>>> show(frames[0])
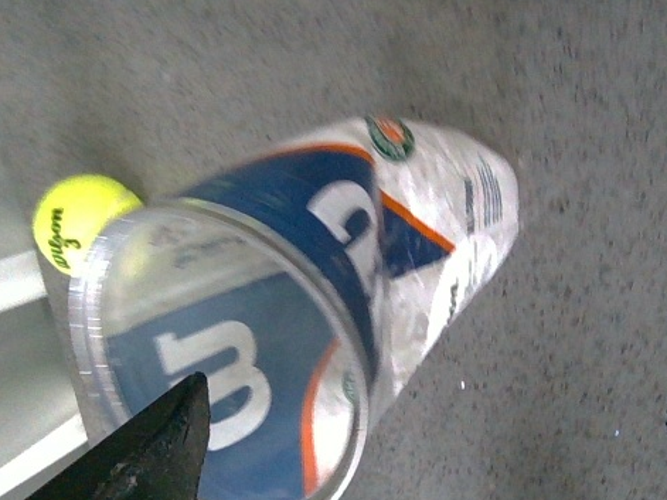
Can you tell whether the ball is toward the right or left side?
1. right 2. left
2.
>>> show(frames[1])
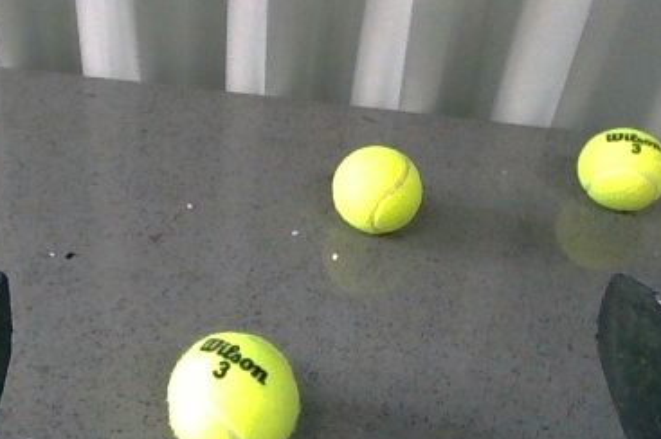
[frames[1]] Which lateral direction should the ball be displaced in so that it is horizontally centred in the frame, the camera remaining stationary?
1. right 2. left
1.
